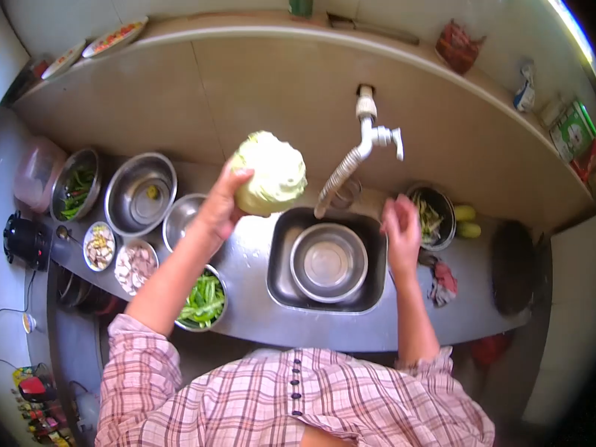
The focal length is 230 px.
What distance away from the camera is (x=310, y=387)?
9.65 inches

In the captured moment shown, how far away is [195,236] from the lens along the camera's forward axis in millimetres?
306

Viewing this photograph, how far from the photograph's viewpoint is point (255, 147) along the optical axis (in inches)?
12.19

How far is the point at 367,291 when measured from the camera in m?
0.808

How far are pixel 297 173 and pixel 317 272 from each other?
1.895ft

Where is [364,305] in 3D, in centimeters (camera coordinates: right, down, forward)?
(24.9, 30.4, 79.3)

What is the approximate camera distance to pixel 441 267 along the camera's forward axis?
67.9 centimetres

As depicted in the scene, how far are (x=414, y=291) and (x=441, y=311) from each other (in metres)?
0.453

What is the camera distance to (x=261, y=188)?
1.013 ft

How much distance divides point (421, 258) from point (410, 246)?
0.424 meters

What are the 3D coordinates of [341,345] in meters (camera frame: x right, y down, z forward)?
(0.139, 0.377, 0.628)

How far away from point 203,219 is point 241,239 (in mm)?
367

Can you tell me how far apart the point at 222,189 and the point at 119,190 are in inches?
24.31

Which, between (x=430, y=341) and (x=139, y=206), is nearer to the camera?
(x=430, y=341)

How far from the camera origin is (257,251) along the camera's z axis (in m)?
0.659

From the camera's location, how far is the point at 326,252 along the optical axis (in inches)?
33.54

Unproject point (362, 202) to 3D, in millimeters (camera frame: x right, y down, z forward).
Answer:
(211, -67, 722)

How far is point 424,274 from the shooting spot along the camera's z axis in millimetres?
694

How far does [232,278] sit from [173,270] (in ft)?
1.204
